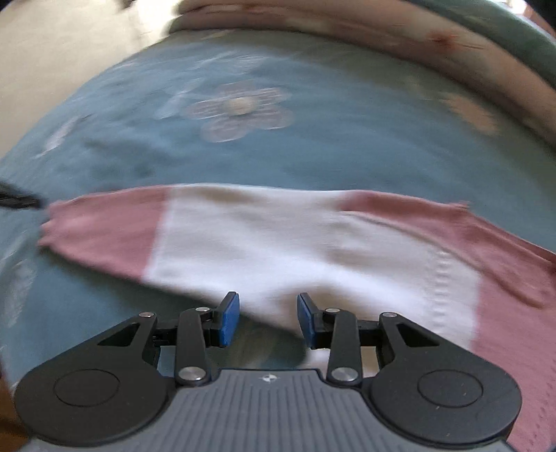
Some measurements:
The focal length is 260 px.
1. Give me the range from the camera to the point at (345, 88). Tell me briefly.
Roughly 39.9 cm.
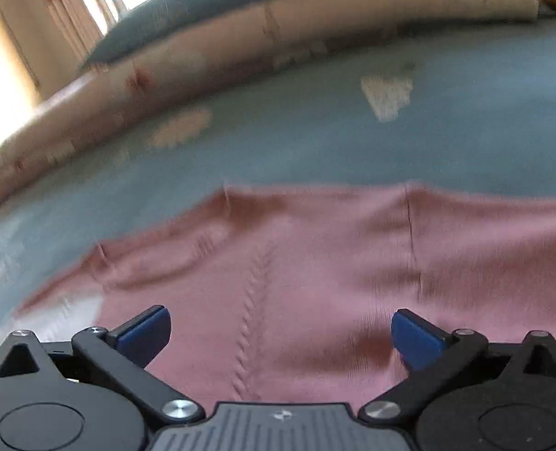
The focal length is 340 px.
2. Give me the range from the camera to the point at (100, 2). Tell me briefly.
Roughly 185.9 cm.
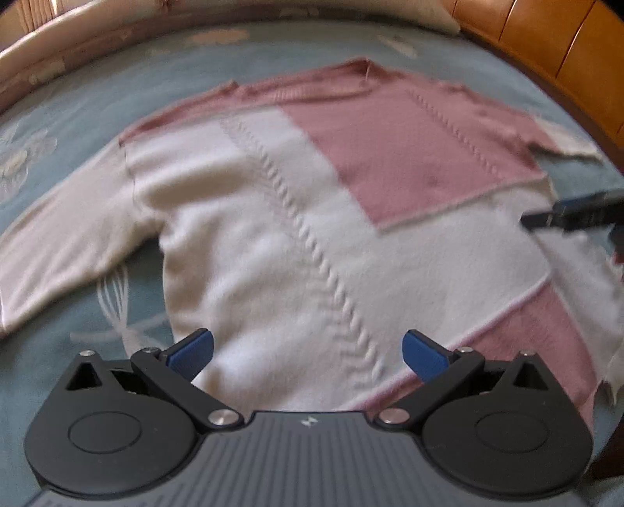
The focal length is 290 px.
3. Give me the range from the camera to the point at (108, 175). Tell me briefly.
Roughly 21.1 cm.
